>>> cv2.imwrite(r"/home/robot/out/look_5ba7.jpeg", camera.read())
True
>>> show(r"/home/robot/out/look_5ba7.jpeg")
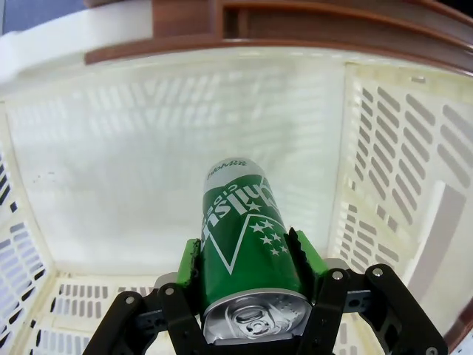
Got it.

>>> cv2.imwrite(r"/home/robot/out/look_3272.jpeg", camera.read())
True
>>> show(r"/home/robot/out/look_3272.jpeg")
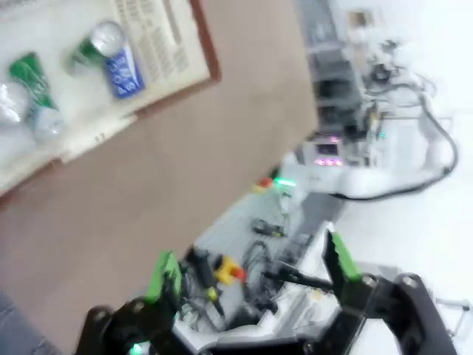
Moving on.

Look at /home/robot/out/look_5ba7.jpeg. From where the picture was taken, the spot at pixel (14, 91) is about 20.0 cm away.
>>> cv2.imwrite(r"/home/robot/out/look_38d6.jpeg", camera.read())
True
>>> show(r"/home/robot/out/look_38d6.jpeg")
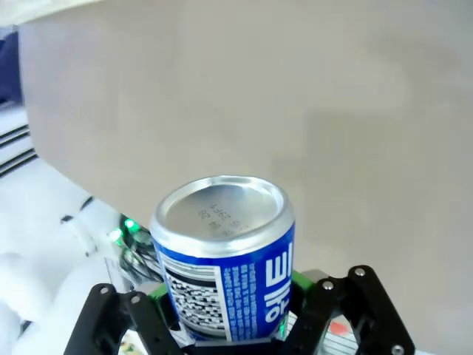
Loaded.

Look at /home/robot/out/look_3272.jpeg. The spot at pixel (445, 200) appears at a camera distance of 324.2 cm.
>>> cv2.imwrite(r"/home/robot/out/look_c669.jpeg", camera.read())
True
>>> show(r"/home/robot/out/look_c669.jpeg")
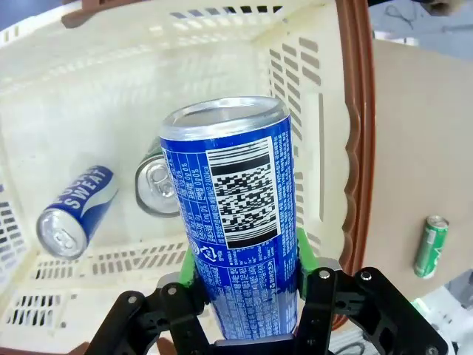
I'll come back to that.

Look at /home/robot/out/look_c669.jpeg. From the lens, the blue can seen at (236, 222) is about 10.1 cm away.
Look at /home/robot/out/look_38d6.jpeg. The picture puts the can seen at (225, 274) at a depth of 8.4 cm.
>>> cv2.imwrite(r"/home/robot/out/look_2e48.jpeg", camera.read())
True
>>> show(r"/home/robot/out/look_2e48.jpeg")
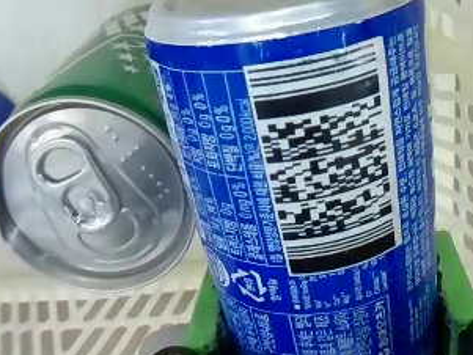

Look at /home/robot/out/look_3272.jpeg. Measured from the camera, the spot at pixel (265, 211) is 112.2 cm away.
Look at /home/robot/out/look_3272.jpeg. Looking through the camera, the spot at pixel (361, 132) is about 279.1 cm away.
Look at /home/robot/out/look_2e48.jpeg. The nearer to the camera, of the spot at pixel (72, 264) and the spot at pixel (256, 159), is the spot at pixel (256, 159).
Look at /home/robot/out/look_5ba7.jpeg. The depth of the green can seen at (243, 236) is 12.3 cm.
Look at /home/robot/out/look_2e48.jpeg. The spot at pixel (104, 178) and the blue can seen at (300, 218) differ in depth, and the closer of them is the blue can seen at (300, 218).
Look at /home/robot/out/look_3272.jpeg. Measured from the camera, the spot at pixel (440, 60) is 283.1 cm away.
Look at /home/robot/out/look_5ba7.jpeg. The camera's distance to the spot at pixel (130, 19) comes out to 19.2 cm.
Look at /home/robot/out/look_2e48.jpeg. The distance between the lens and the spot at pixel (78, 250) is 13.6 cm.
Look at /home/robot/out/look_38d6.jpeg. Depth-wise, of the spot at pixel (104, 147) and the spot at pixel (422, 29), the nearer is the spot at pixel (422, 29).
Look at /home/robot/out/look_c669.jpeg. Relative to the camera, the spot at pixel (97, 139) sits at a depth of 29.6 cm.
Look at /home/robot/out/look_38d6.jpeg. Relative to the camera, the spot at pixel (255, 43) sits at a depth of 22.6 cm.
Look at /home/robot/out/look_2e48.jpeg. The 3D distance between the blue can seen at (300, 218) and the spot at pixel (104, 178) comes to 5.0 cm.
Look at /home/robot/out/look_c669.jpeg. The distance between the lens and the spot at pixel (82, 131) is 28.9 cm.
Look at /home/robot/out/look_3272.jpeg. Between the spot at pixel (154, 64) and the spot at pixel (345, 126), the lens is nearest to the spot at pixel (154, 64).
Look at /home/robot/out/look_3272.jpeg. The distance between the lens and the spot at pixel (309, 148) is 335.7 cm.
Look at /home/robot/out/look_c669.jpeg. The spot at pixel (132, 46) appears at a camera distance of 22.6 cm.
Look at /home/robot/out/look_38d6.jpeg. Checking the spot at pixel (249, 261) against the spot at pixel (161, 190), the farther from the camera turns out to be the spot at pixel (161, 190).
